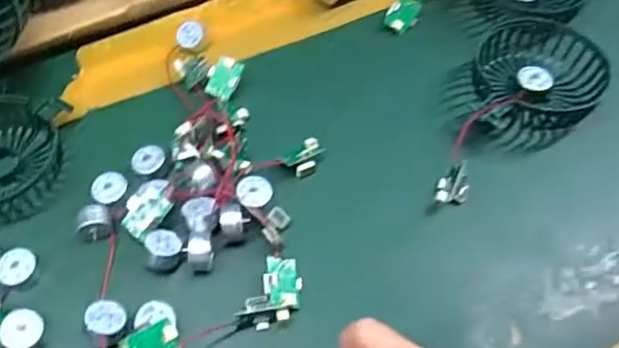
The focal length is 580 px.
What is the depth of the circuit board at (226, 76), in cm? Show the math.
Opposite edges: (231, 57), (216, 101)
Physical size ≈ 3.4 cm
Apparent size = √((231 − 216)² + (101 − 57)²) = 46 px
Distance from the camera = focal length × physical size / apparent size = 580 × 3.4 / 46 = 42.9 cm
